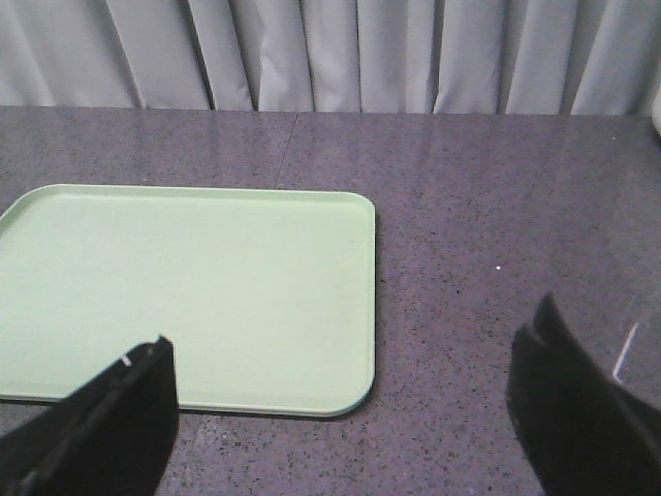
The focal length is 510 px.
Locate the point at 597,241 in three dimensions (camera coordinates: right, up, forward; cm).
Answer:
(25.8, -0.5, 48.9)

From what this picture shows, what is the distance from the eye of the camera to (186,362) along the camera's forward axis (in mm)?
378

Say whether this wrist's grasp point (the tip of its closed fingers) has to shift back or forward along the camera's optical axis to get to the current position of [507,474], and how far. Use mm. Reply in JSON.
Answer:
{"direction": "forward", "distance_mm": 197}

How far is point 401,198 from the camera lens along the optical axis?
552 mm

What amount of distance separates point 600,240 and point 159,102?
2.003 ft

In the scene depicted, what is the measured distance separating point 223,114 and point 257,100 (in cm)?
6.0

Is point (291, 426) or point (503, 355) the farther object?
point (503, 355)

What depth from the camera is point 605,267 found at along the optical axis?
1.507 feet

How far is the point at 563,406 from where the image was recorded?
9.1 cm

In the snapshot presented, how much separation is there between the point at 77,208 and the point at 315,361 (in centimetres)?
32.2

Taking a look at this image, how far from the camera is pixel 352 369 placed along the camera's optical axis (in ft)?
1.223

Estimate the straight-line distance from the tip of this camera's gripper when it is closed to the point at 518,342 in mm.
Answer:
40

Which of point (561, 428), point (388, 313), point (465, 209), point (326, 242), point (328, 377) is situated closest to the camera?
point (561, 428)

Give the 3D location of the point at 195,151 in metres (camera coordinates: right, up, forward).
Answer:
(-0.166, 0.107, 0.642)

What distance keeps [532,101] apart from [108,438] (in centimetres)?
74.6

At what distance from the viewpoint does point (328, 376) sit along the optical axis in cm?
36.8

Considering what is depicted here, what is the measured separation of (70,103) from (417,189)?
55.1 cm

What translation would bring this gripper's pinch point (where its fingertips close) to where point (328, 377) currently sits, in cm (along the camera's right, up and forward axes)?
(-0.2, -7.0, 25.1)

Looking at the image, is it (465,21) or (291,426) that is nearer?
(291,426)

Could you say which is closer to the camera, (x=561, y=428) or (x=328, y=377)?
(x=561, y=428)

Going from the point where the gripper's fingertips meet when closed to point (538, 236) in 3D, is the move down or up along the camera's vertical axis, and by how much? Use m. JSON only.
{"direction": "up", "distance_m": 0.032}

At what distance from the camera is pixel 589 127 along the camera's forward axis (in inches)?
26.74

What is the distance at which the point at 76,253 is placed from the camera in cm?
47.5

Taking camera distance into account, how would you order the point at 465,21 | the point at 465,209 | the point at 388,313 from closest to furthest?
the point at 388,313
the point at 465,209
the point at 465,21

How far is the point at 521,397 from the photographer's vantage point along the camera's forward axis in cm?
10.8

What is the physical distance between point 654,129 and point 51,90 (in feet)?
2.780

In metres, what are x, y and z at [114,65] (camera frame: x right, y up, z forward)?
(-0.304, 0.243, 0.732)
